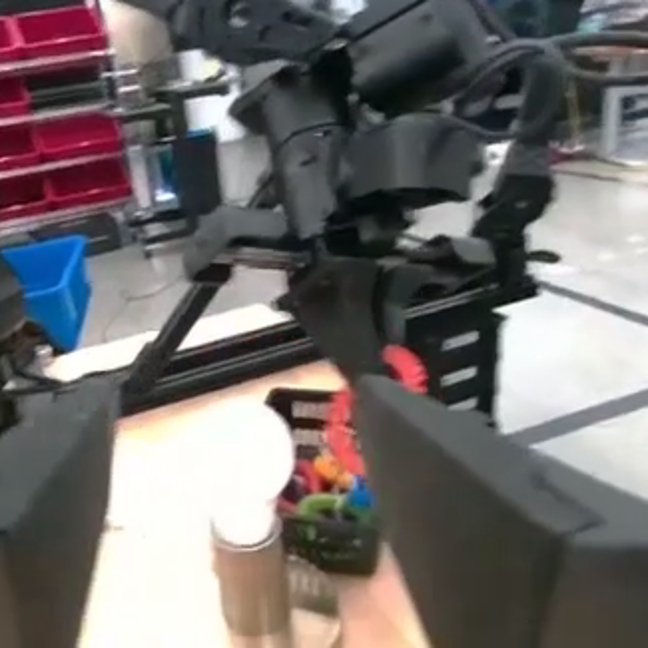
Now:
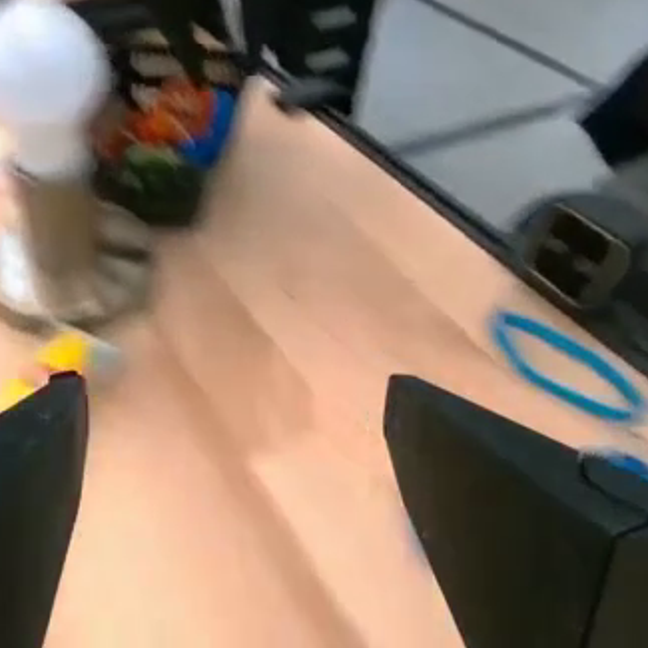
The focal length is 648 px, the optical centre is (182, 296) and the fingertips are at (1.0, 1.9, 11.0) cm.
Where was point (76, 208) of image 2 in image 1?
[271, 572]
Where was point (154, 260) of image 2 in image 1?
[337, 614]
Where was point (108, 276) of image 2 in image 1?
[298, 637]
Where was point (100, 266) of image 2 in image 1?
[291, 627]
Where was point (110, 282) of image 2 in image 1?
[300, 642]
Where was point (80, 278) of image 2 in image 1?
[272, 638]
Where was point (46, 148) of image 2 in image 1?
[246, 519]
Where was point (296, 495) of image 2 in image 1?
out of view
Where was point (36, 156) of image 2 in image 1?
[236, 526]
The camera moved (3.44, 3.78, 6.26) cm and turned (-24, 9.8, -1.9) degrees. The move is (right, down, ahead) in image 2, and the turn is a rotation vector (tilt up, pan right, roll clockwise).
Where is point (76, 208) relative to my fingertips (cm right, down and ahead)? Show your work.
Match in image 1: (271, 572)
Lens distortion: small
Corrected for the turn = (271, 572) rotated by (24, -9.8, 1.9) degrees = (151, 285)
Disparity in y = 285 - 208 = 77 px
Pixels from centre = 285 - 296 = -11 px
Depth = (focal length · move down - pixels from centre · move ahead) / disparity = (648 · 3.78 - (-11) · 6.26) / 77 = (2449.44 - (-68.86)) / 77 = 2518.3 / 77 = 32.7 cm
Right of the camera = (x - centre x) · depth / focal length = (76 - 182) · 32.7 / 648 = -5.3 cm
Down from the camera = (y - centre y) · depth / focal length = (208 - 296) · 32.7 / 648 = -4.4 cm
From the fingertips = (right, down, depth) - fingertips = (-5.3, -4.4, 32.7) - (1.0, 1.9, 11.0) = (-6.3, -6.3, 21.7) cm
If I closed now, would that point be between the fingertips? no
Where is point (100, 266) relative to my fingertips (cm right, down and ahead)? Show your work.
Match in image 1: (291, 627)
Lens distortion: small
Corrected for the turn = (291, 627) rotated by (24, -9.8, 1.9) degrees = (167, 329)
Disparity in x = 167 - 100 = 67 px
Pixels from centre = 167 - 182 = -15 px
Depth = (focal length · move right - pixels from centre · move ahead) / disparity = (648 · 3.44 - (-15) · 6.26) / 67 = (2229.12 - (-93.9)) / 67 = 2323.02 / 67 = 34.7 cm
Right of the camera = (x - centre x) · depth / focal length = (100 - 182) · 34.7 / 648 = -4.4 cm
Down from the camera = (y - centre y) · depth / focal length = (266 - 296) · 34.7 / 648 = -1.6 cm
From the fingertips = (right, down, depth) - fingertips = (-4.4, -1.6, 34.7) - (1.0, 1.9, 11.0) = (-5.4, -3.5, 23.7) cm
If I closed now, would that point be between the fingertips? no
